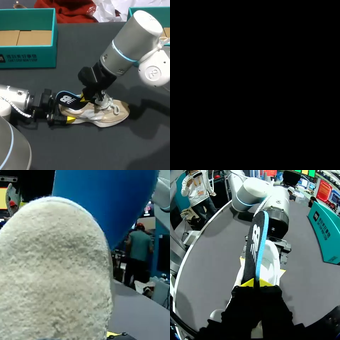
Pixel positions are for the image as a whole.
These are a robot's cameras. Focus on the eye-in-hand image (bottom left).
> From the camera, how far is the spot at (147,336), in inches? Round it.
It's roughly 6 in from the lens.
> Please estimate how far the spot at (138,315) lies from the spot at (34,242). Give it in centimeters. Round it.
~27 cm
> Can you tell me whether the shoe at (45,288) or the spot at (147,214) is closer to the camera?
That's the shoe at (45,288).
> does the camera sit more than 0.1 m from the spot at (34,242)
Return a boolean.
False
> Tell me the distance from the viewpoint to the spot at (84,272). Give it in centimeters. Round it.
5 cm.
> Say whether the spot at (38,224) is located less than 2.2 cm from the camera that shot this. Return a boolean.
False
